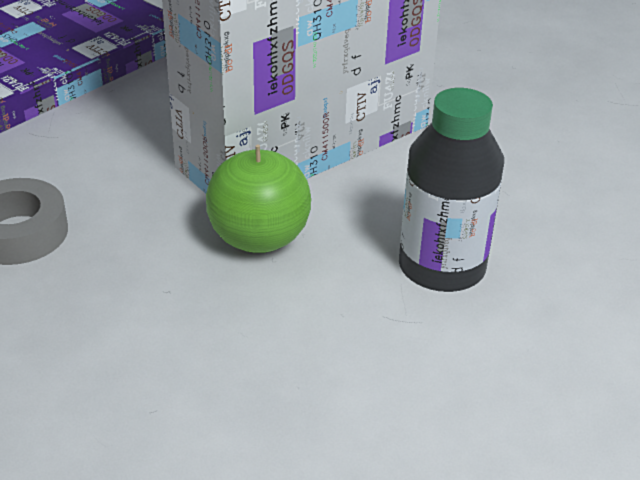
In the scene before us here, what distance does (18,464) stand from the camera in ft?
1.559

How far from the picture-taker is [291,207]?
1.863 ft

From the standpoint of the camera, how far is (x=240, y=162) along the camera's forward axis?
0.573 metres

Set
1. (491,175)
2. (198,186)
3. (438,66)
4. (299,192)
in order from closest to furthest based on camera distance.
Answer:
(491,175) < (299,192) < (198,186) < (438,66)

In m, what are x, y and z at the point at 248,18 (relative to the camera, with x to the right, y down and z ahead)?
(-0.039, -0.120, 0.556)

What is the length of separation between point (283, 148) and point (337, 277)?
0.309 ft

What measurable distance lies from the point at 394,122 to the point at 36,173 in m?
0.234

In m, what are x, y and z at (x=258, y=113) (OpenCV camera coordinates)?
(-0.036, -0.074, 0.598)

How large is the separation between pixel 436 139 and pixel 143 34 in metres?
0.309

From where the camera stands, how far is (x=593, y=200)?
0.646 m

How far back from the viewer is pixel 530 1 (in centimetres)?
86.2

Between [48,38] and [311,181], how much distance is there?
0.239 meters

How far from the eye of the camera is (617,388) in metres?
0.521

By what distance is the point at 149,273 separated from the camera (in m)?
0.581

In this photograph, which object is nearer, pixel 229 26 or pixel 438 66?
pixel 229 26

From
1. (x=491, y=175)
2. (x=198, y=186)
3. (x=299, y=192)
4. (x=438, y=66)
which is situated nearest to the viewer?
(x=491, y=175)

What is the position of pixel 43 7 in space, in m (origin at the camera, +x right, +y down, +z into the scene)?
(-0.211, -0.177, 0.783)

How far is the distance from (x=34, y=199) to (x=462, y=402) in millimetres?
279

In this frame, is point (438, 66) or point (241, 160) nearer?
point (241, 160)

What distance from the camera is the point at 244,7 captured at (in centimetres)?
55.0

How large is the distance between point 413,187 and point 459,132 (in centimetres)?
4.3

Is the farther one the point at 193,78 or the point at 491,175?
the point at 193,78

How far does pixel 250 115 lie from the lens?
0.594 meters
